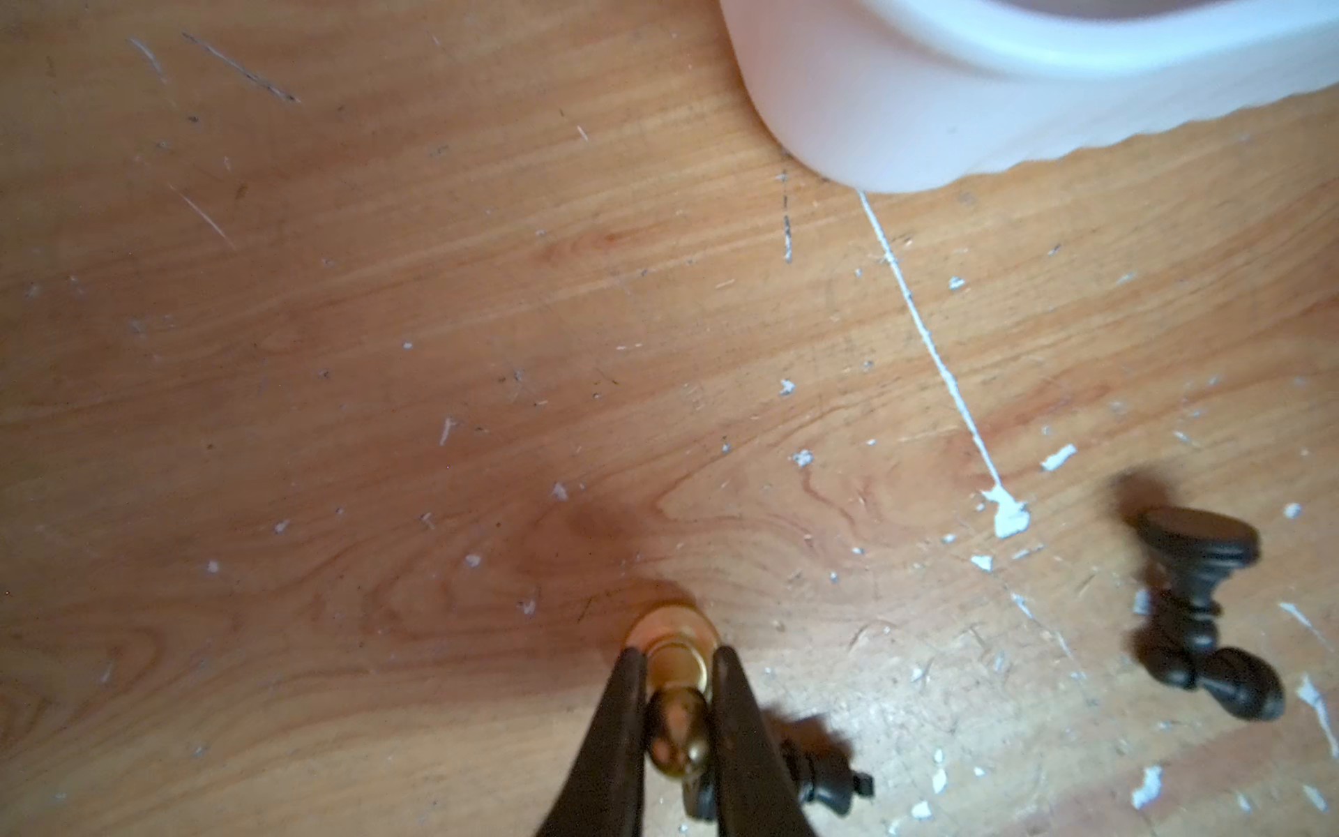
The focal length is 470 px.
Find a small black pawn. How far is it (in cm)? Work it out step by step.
Position in the image: (1201, 545)
Endpoints: (1206, 511), (1213, 697)
Apparent size = sqrt((1213 - 1206)**2 + (697 - 511)**2) = 186 px
Actual size ~ 4.5 cm
Distance = focal length * actual size / apparent size = 470 * 4.5 / 186 = 11.4 cm
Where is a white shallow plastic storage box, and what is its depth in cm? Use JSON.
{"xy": [909, 94], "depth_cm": 8.2}
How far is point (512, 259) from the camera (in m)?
0.124
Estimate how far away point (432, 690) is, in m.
0.117
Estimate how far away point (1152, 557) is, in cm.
12.8
